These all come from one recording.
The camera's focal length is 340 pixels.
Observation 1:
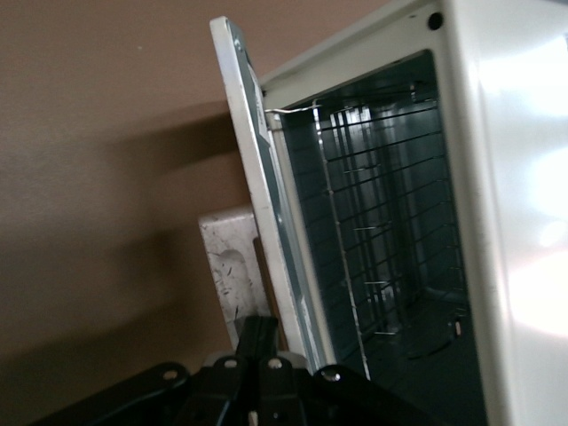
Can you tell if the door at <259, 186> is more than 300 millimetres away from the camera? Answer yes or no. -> no
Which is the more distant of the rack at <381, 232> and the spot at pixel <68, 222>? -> rack at <381, 232>
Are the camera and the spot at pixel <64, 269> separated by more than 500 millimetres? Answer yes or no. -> no
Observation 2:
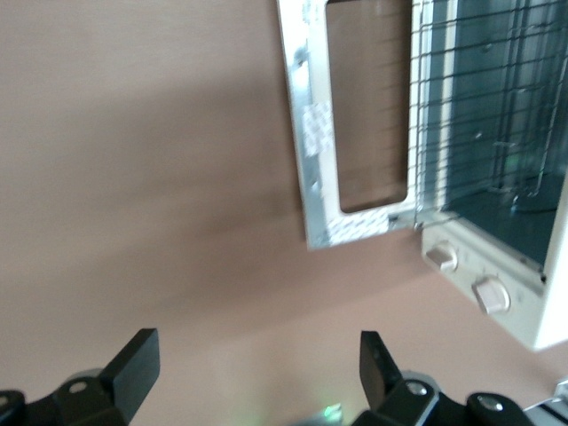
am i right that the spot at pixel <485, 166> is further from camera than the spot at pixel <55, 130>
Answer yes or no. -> yes
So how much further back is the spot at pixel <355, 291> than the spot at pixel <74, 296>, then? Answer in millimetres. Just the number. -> 112
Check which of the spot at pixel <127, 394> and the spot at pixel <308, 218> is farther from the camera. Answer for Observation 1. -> spot at pixel <308, 218>
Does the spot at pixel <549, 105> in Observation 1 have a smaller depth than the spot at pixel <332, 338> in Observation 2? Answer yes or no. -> yes
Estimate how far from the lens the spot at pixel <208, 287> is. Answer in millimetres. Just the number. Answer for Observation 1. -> 298
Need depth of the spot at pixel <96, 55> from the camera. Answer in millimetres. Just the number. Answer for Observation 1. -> 249
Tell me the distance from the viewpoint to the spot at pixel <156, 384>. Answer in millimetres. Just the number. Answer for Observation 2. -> 474
